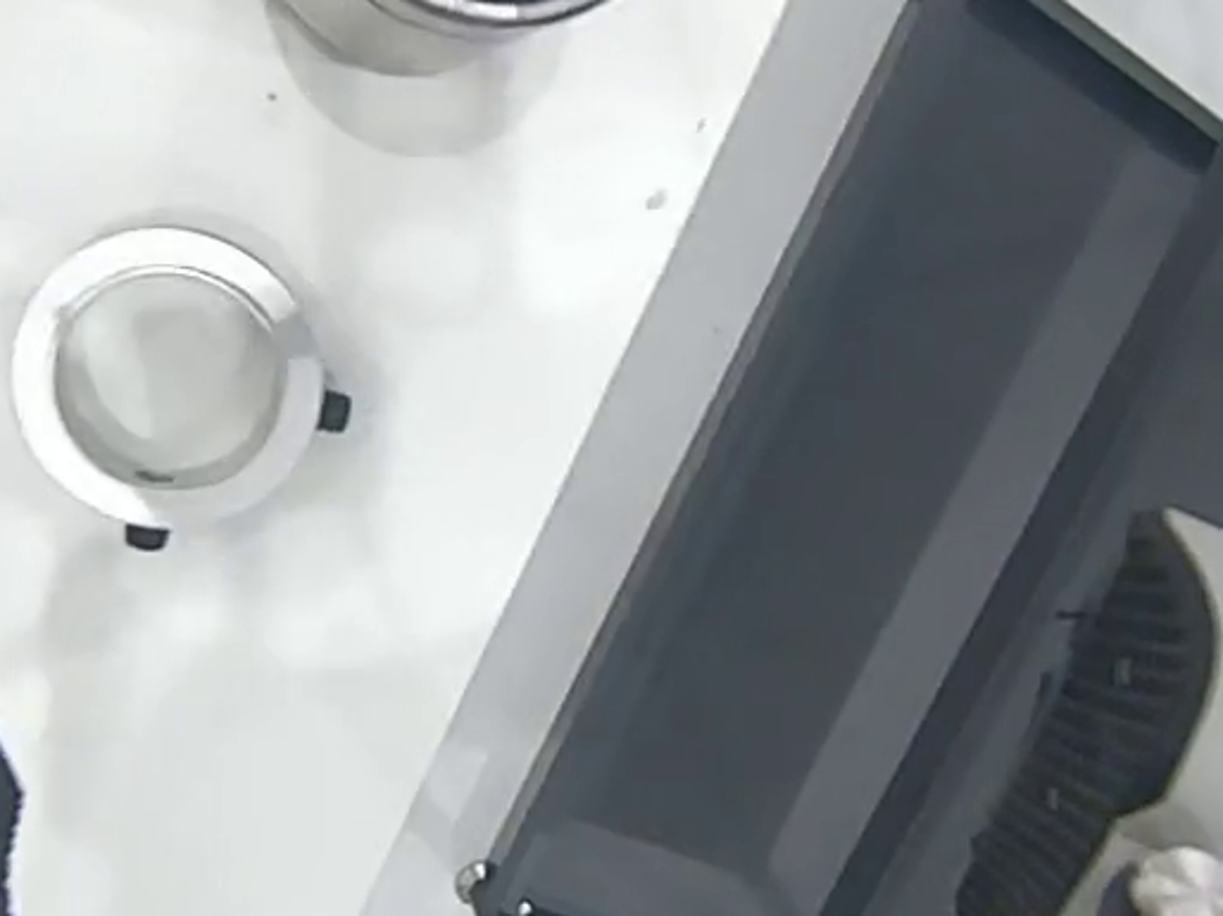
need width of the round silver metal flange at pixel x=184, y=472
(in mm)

50mm

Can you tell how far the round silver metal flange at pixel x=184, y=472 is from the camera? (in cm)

20.1cm

